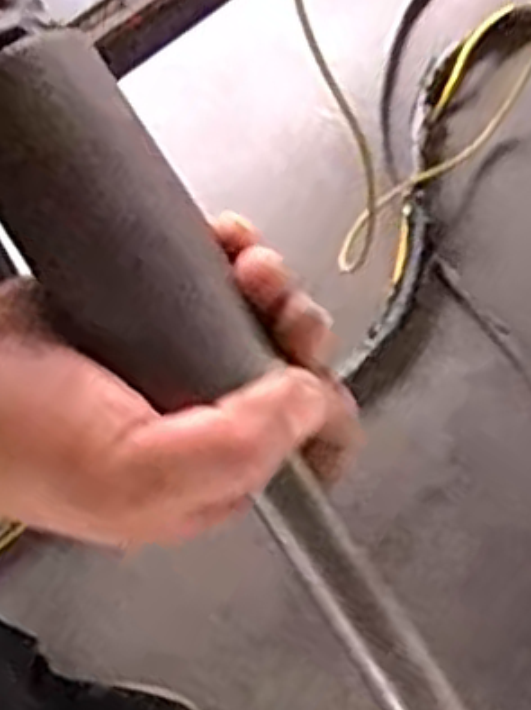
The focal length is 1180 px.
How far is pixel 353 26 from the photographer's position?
1.682 m

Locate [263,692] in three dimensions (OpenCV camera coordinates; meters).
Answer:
(-0.001, 0.381, 1.365)

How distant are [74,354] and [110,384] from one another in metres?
0.016

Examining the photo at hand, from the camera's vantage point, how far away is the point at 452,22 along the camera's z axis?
5.171ft

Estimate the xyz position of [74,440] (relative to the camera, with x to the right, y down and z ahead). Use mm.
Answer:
(-53, 23, 330)

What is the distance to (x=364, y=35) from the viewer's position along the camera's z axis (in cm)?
168.4

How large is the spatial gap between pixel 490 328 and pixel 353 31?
525 mm

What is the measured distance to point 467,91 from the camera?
1.579 metres

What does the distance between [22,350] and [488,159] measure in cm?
121.4

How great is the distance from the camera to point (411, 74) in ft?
5.102

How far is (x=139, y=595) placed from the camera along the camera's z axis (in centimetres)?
141.8

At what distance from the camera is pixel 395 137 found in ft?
4.948

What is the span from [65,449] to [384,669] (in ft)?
0.376

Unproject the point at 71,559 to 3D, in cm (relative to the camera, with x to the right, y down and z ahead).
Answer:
(-23.0, 24.1, 142.3)

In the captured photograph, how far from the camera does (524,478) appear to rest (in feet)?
4.661

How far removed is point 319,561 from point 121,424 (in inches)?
3.03

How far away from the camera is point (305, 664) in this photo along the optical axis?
1.381 m

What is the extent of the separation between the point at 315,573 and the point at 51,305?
4.48 inches
